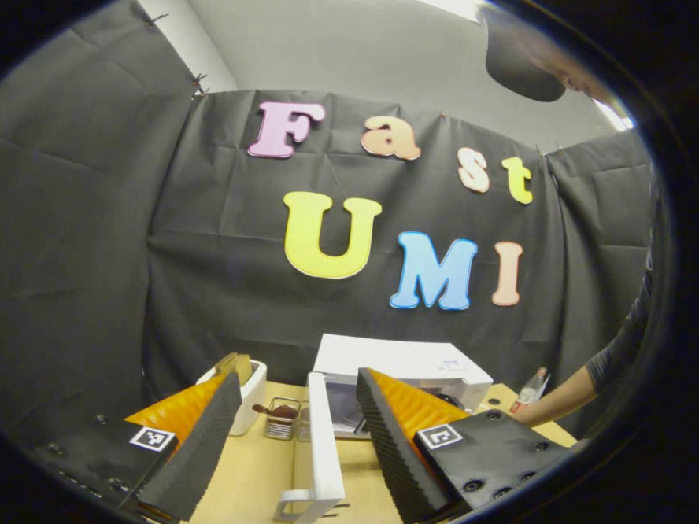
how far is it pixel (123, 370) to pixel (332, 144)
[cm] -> 127.1 centimetres
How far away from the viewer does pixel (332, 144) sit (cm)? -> 92.6 centimetres
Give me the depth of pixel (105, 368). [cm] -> 43.9 centimetres
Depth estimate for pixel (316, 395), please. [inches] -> 14.9 inches
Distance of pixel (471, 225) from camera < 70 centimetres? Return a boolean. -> false
